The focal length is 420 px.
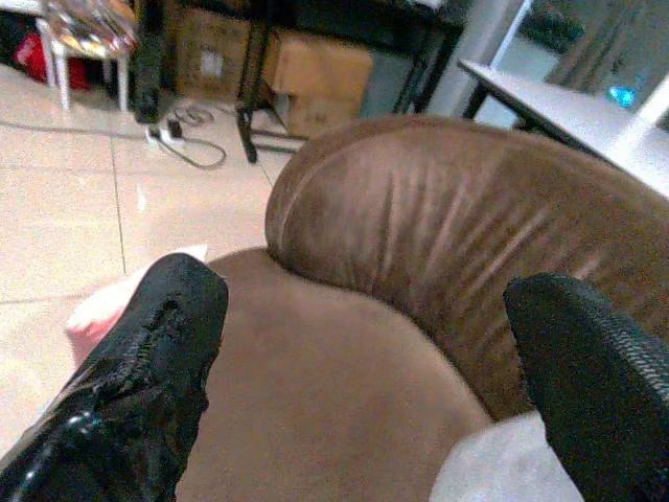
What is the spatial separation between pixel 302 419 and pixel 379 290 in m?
0.308

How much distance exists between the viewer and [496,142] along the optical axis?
0.704 meters

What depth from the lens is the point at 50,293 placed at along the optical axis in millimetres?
1008

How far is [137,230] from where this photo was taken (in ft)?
4.062

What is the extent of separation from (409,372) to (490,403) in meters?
0.137

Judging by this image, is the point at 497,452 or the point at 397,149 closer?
the point at 497,452

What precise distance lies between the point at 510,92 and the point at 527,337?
0.959 meters

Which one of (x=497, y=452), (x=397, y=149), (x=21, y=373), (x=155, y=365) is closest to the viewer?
(x=155, y=365)

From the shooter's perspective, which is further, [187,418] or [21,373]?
[21,373]

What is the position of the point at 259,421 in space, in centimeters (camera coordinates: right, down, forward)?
(-9.3, 21.0, 51.2)

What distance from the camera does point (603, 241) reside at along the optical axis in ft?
1.965

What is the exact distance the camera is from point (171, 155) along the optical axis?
5.142 feet

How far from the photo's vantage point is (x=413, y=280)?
2.446 feet

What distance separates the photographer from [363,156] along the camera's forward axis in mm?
690

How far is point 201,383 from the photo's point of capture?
0.077 metres

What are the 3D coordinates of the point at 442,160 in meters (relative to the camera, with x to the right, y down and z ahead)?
(0.174, -0.144, 0.698)

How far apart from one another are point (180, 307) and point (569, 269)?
0.644 meters

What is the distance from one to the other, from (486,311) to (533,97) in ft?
1.877

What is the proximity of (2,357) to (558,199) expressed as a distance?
109.0 cm

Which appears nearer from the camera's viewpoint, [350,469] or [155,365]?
[155,365]

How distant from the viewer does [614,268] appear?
22.91 inches

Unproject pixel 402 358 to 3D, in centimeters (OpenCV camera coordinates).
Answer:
(10.7, 17.8, 68.6)

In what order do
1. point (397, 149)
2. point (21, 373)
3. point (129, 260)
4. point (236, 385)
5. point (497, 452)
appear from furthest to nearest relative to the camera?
point (129, 260), point (21, 373), point (397, 149), point (236, 385), point (497, 452)
